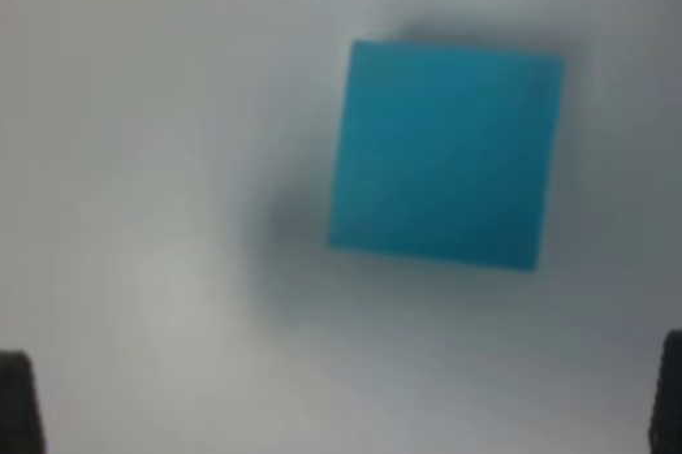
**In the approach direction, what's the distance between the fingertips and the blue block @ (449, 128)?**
1.7 in.

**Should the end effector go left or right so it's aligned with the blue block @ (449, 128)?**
Right.

